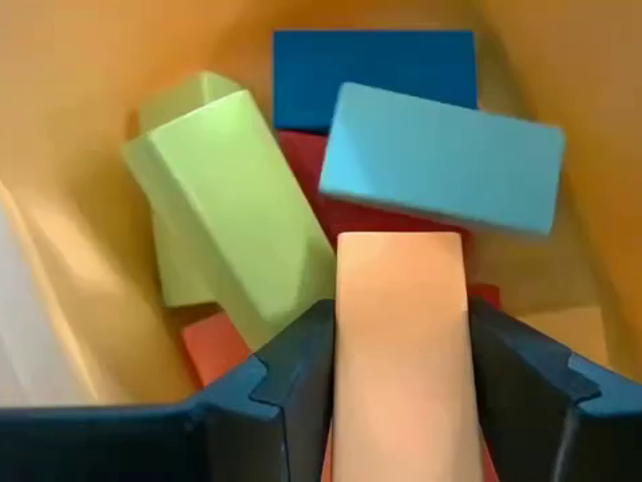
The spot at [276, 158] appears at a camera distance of 10.8 cm.
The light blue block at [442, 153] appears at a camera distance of 9.9 cm.
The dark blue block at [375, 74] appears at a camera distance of 11.8 cm.
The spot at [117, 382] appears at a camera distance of 9.8 cm.
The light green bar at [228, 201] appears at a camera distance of 10.5 cm.
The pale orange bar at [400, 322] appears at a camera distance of 9.2 cm.
